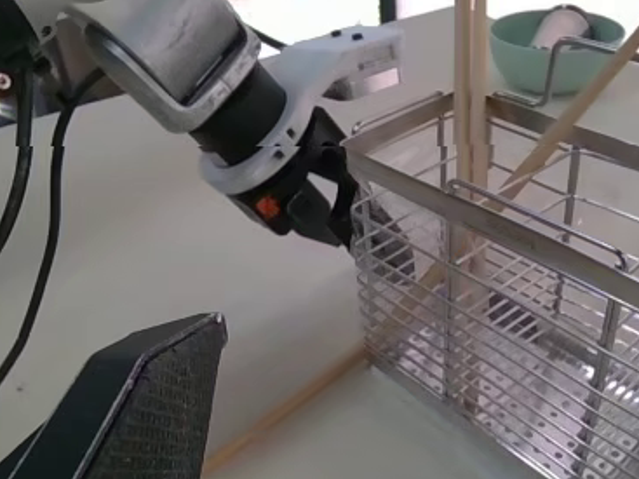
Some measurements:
camera proximity point (x=121, y=425) vs point (x=98, y=44) = Point (x=121, y=425)
point (x=286, y=420) depth = 35.5 cm
estimated depth of point (x=239, y=173) = 34.4 cm
proximity winner point (x=258, y=439) vs point (x=30, y=58) = Point (x=30, y=58)
point (x=63, y=420) depth value = 6.8 cm
